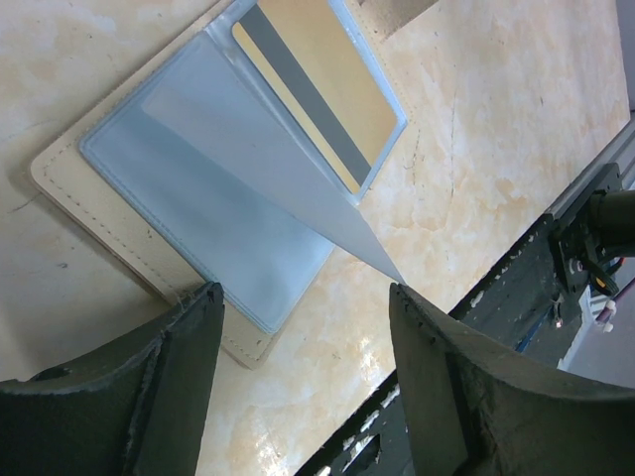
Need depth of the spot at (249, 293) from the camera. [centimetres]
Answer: 16.3 centimeters
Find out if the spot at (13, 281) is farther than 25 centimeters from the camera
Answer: No
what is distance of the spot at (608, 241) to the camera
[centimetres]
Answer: 39.6 centimeters
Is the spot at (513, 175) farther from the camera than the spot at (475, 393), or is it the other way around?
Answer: The spot at (513, 175)
